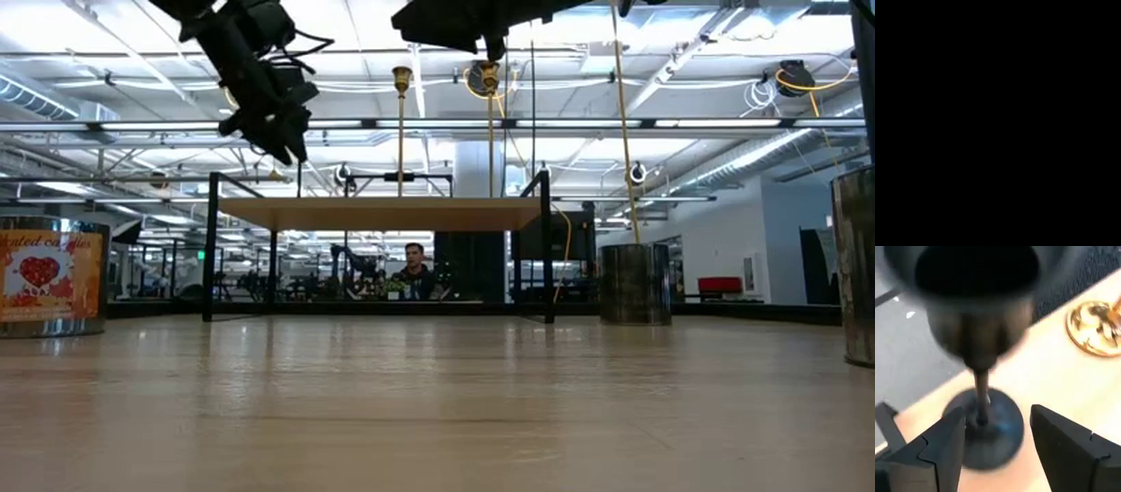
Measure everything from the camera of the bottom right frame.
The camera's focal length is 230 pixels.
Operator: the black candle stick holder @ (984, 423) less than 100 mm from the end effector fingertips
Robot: Yes.
